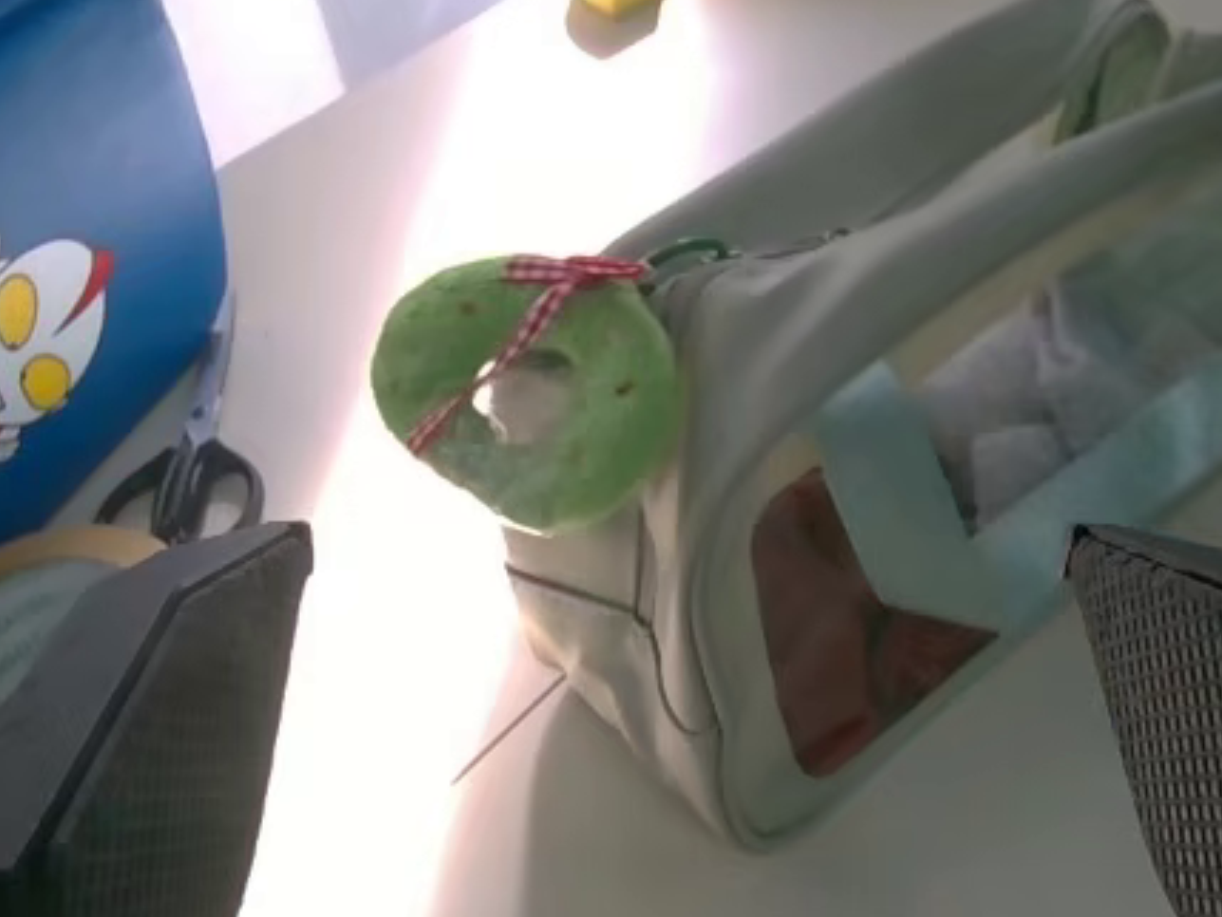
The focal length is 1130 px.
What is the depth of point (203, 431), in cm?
46.4
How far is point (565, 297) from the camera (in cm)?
23.1
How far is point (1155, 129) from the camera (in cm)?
25.5
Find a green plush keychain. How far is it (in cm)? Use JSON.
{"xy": [565, 334], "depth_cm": 23.2}
